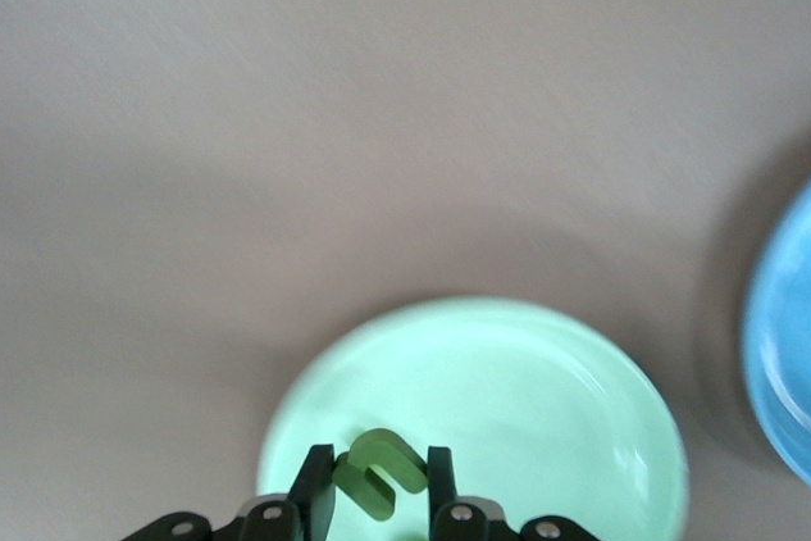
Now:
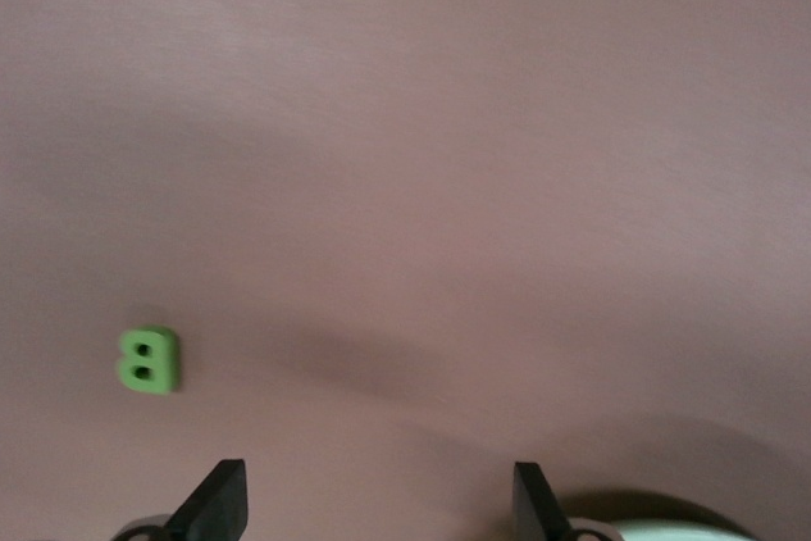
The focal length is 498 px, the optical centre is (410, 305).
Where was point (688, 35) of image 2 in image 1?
out of view
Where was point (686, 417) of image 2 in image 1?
[499, 208]
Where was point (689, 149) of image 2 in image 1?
out of view
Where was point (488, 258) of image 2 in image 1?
[290, 32]
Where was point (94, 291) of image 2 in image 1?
out of view
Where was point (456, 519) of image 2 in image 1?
[278, 333]
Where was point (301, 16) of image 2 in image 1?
out of view
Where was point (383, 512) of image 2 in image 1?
[201, 327]
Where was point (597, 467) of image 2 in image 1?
[416, 266]
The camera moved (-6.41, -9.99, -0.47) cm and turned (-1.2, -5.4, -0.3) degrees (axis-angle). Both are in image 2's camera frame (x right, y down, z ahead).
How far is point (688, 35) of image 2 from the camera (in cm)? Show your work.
Same point in image 1: out of view, so can't triangulate
Depth ~ 18.7 cm
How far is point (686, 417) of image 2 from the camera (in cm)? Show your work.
Same point in image 1: (499, 208)
Lens distortion: small
With the camera's turn undone = (499, 208) rotated by (1.2, 5.4, 0.3) degrees = (549, 195)
Shift in y = 195 - 417 = -222 px
Pixels from centre = 195 - 305 = -110 px
Depth = (focal length * move down - pixels from centre * move ahead) / shift = (498 * (-9.99) - (-110) * (-0.47)) / (-222) = (-4975.02 - 51.7) / (-222) = -5026.72 / (-222) = 22.6 cm
